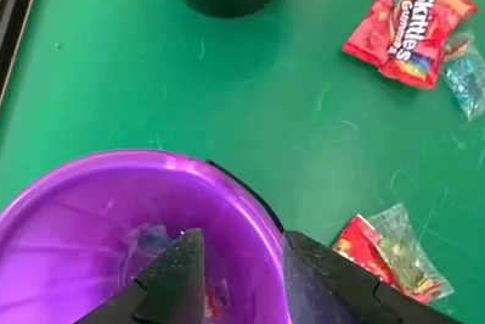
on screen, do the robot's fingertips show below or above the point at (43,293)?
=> Above.
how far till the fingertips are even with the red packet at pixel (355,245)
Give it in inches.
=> 6.9in.
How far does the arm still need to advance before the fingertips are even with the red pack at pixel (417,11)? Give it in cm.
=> 24.9cm.
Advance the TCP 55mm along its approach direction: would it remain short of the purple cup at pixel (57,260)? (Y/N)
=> Y.
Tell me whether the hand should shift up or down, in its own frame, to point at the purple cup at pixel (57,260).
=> Down.
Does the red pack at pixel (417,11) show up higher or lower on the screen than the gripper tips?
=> Higher.
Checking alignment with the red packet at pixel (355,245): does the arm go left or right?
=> Right.
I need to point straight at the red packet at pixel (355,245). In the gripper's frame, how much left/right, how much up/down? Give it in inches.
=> 4.1in to the right, 3.9in down.
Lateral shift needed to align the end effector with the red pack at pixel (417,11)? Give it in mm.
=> 159mm to the right.
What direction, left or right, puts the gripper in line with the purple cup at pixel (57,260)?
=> Left.
